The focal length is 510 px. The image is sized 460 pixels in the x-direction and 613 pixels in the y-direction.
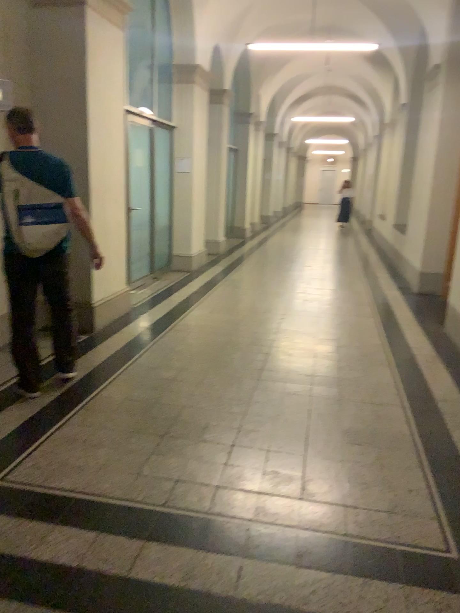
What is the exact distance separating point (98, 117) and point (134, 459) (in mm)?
3158

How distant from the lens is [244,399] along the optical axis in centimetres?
342

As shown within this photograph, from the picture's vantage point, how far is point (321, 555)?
2.01m

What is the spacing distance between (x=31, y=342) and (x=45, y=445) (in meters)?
0.94

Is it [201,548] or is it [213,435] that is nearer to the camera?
[201,548]

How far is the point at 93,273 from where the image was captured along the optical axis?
476 centimetres

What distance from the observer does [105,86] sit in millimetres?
4531

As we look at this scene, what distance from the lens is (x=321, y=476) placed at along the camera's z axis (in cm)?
256

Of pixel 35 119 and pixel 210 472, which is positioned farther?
pixel 35 119

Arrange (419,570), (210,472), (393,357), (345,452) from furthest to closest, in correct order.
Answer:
(393,357) > (345,452) > (210,472) > (419,570)

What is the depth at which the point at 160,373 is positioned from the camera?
382 centimetres

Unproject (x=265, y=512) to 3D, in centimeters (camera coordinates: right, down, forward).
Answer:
(16, 95, 226)

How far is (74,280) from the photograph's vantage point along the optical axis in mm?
4438

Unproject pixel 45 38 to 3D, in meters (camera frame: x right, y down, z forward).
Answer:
(-1.57, -2.23, 4.34)

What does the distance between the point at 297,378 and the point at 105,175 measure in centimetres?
254

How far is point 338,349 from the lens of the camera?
4480 millimetres

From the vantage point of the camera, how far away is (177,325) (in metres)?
4.95

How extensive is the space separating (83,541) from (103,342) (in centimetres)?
247

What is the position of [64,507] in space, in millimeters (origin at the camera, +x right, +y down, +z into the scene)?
(-725, 918, 2246)

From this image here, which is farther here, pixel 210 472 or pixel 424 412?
pixel 424 412

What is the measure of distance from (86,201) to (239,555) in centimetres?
344

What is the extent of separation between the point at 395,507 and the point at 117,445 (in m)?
1.45

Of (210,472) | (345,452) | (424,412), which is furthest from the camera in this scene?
(424,412)
